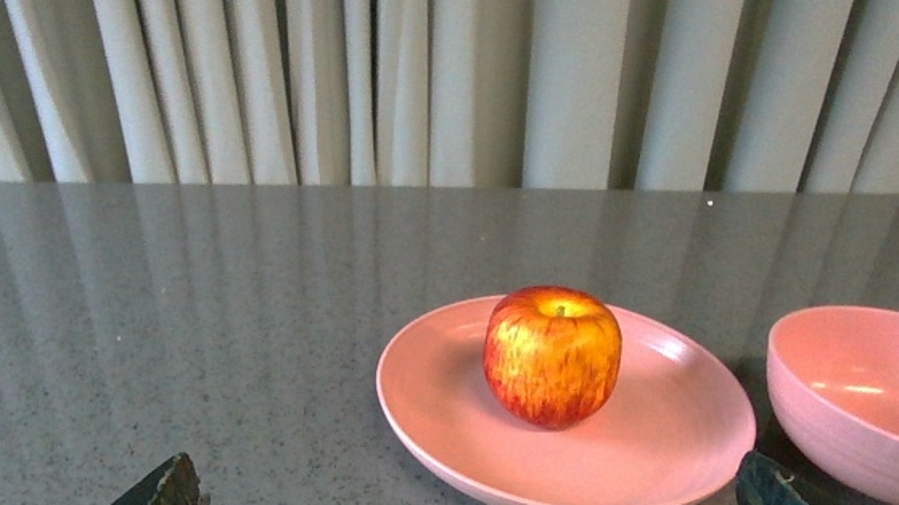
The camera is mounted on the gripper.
Looking at the picture, what's the actual width of the apple? Give it in centimetres. Number only. Answer: 6.7
Find the distance between the plate and the camera. Give it in centimetres. Number only. Answer: 31.7
How far is the apple from where the picture was taken? Give it in centimetres. Number only. Answer: 30.9
Judging from the image, how far is the apple located at (555,354) from the plate located at (640,465)? Give it in centimetres. Number only. Answer: 7.1
